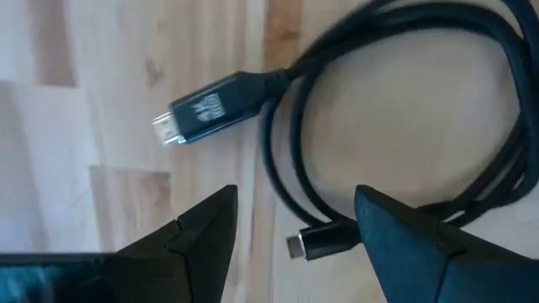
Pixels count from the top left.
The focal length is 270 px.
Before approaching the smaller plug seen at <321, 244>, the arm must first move 1.5 cm right and 3.4 cm down.
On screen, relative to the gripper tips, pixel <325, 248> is lower.
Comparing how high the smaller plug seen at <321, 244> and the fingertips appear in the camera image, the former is lower.
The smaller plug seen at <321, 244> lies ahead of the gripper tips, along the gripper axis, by 1.7 cm.
